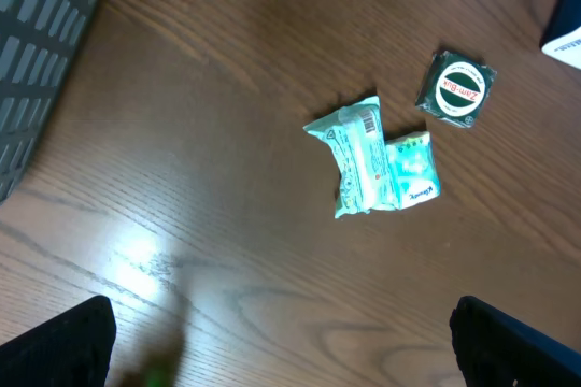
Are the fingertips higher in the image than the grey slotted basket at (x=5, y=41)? No.
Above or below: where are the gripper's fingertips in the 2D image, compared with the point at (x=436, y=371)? In the 2D image, the gripper's fingertips are above the point at (x=436, y=371).
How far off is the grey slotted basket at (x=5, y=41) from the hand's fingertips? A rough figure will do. Distance is 224 millimetres.
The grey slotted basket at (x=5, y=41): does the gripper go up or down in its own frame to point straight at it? The gripper should go up.
